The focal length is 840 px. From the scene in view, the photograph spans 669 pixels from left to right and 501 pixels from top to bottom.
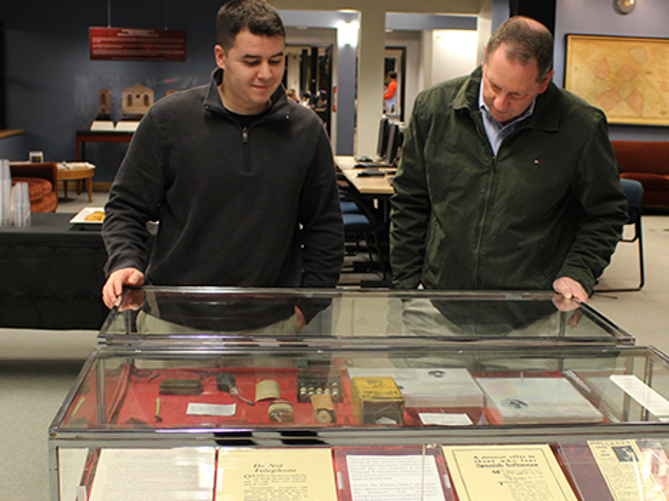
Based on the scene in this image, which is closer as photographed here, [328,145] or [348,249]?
[328,145]

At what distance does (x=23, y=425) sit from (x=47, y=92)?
8.62 metres

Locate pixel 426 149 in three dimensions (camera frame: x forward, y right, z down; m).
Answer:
(2.07, 0.23, -0.25)

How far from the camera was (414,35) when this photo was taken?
17.2 meters

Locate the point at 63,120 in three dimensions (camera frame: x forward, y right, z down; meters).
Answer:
(11.29, -3.52, -1.69)

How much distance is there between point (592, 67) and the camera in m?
10.5

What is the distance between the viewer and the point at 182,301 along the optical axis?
1686 millimetres

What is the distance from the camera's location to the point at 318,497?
110 centimetres

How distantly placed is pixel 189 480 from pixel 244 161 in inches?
38.7

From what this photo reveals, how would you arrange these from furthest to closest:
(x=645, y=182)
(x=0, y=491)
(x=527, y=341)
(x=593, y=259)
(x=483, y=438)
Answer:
(x=645, y=182), (x=0, y=491), (x=593, y=259), (x=527, y=341), (x=483, y=438)

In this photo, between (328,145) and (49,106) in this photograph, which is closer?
(328,145)

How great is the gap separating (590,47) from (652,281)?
4966 mm

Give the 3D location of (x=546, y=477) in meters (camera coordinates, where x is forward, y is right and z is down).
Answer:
(1.14, 0.29, 0.31)

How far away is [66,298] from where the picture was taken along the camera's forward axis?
386cm

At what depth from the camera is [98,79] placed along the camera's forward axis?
11.3 meters

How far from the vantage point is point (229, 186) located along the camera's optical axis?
1.94m

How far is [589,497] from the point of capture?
1.15 metres

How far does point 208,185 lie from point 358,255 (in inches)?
209

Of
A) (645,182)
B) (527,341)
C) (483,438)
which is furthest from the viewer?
(645,182)

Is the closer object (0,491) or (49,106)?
(0,491)

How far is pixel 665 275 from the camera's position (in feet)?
22.0

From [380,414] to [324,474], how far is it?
0.49ft

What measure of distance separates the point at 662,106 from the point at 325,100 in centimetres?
770
